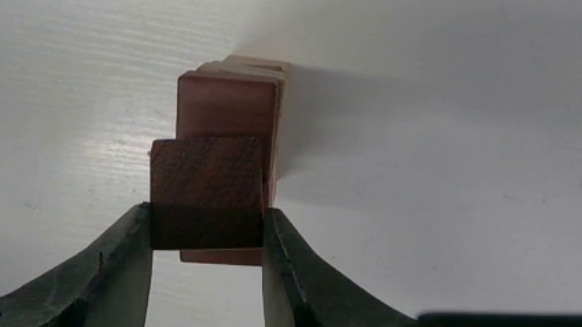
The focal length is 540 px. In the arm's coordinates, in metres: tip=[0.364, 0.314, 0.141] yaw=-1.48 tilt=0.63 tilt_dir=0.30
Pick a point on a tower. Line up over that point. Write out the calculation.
Tower: at (229, 102)
Going straight down, the gripper lands at: (207, 221)
Offset right in the image ≈ 0.004 m
Offset up in the image ≈ 0.029 m
Image right, in the arm's axes = (cos(yaw), sin(yaw)) = (cos(-1.48), sin(-1.48)) = (0.091, -0.996)
Image up, in the arm's axes = (-sin(yaw), cos(yaw)) = (0.996, 0.091)
Move = offset right · image right + offset up · image up = 0.004 · (0.091, -0.996) + 0.029 · (0.996, 0.091) = (0.029, -0.001) m
New position = tip + move = (0.364, 0.314) + (0.029, -0.001) = (0.393, 0.313) m
Length of the move = √(0.029² + (-0.001)²) = 0.029 m
Lined up to begin with (within 0.02 m)? 0.029 ≥ 0.02, so no
